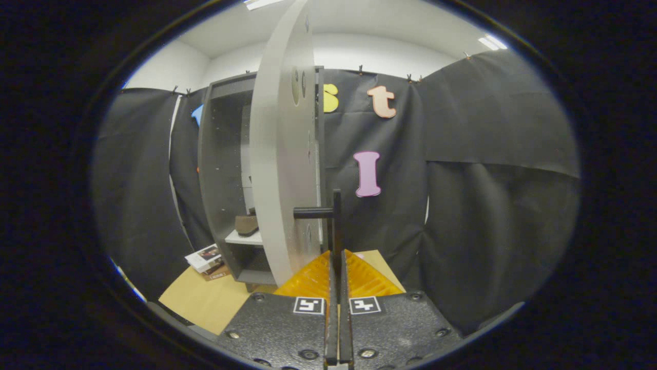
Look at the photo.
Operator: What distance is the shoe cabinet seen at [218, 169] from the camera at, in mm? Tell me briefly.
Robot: Along the camera's viewing axis, the shoe cabinet seen at [218, 169] is 493 mm out.
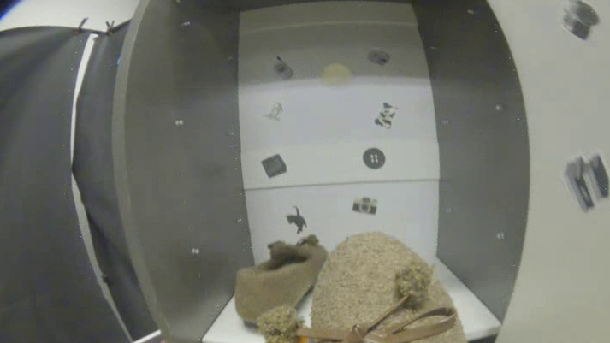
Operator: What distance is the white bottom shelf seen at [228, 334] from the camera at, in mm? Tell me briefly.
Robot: Along the camera's viewing axis, the white bottom shelf seen at [228, 334] is 245 mm out.
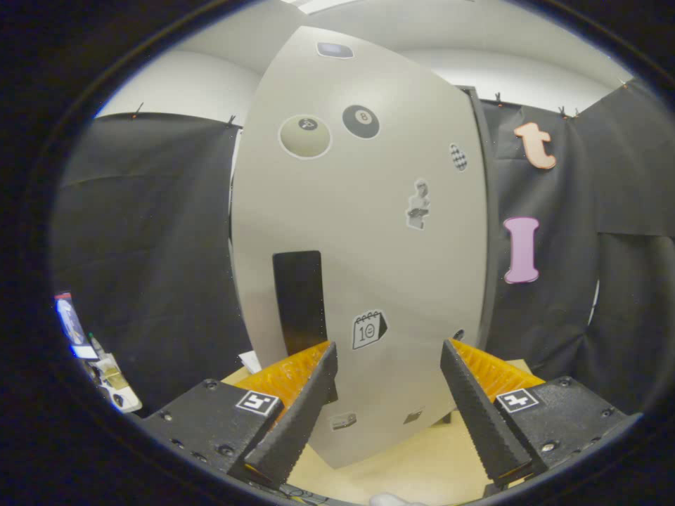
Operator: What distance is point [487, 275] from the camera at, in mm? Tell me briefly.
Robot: Along the camera's viewing axis, point [487, 275] is 346 mm out.
